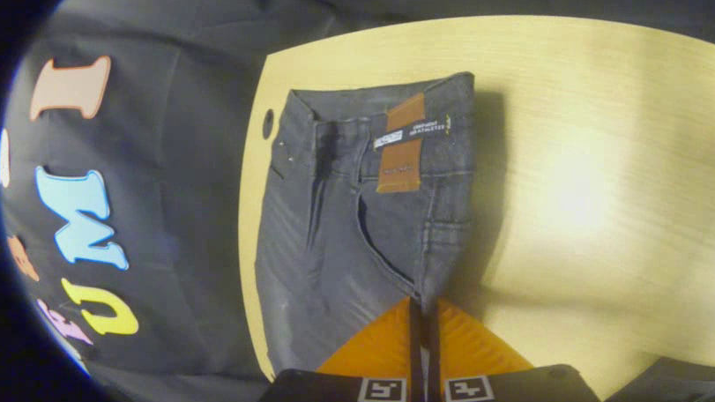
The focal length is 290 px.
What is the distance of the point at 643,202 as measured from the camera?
0.269ft

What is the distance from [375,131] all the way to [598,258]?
0.173 m

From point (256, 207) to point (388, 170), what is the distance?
0.378 meters

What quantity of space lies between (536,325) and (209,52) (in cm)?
79.6

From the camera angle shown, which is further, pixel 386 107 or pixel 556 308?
pixel 386 107

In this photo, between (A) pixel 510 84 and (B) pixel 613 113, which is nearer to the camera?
(B) pixel 613 113

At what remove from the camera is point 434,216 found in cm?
14.9

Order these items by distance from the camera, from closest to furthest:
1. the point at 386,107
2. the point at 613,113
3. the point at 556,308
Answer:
1. the point at 613,113
2. the point at 556,308
3. the point at 386,107

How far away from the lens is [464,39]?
16.2cm

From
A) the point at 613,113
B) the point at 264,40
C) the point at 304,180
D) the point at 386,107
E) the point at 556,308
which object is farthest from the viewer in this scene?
the point at 264,40

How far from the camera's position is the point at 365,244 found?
0.211 m

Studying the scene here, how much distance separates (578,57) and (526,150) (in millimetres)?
73

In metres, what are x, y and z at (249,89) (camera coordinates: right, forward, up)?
(-0.288, 0.631, 0.306)

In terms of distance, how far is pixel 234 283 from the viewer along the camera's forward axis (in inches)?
32.00

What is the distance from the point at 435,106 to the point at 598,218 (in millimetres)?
114

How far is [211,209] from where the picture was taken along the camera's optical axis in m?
0.692

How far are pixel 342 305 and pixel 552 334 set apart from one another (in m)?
0.176

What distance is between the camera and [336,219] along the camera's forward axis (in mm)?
243

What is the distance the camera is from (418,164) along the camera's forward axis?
15.9cm

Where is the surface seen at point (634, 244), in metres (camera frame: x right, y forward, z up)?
(0.129, 0.085, -0.028)

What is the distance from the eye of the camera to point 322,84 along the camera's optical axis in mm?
316

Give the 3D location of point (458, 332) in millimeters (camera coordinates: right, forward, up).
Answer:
(39, 103, -65)

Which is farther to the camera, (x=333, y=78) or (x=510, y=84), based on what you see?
(x=333, y=78)
